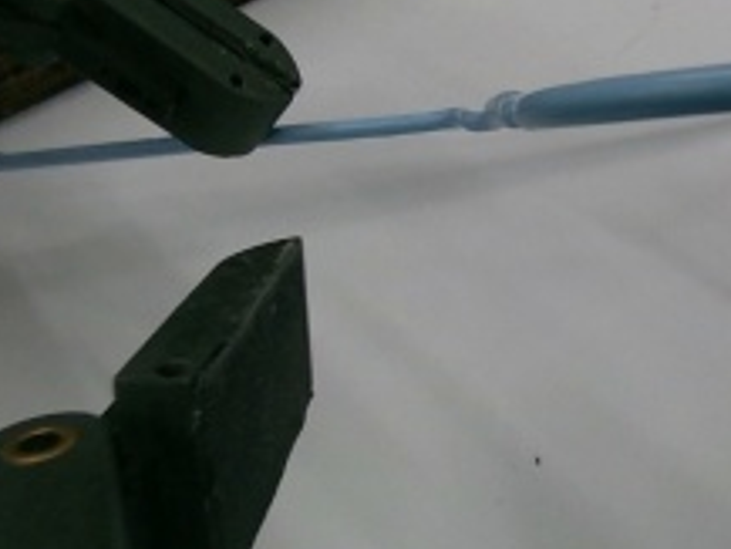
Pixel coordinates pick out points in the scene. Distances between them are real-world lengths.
As the crow flies, the point at (244, 21) to the point at (210, 490) is 4.4 inches.
Measured from the camera, the point at (308, 244) is 9.8 inches away.
In terms of distance to the camera, between the point at (183, 95) and the point at (641, 449) the larger belongs to the point at (641, 449).
The z-distance from the camera to the point at (480, 459) is 7.2 inches.
The point at (540, 409) and the point at (210, 490) differ in depth, and the closer of them is the point at (210, 490).
The camera sees the point at (244, 21) at a depth of 6.1 inches.
Taking depth into account, the point at (183, 95) and the point at (641, 449) are 5.2 inches apart.
